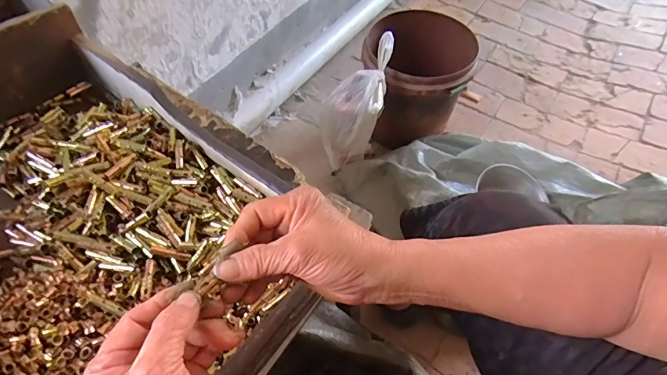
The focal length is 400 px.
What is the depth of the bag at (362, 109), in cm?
87.2
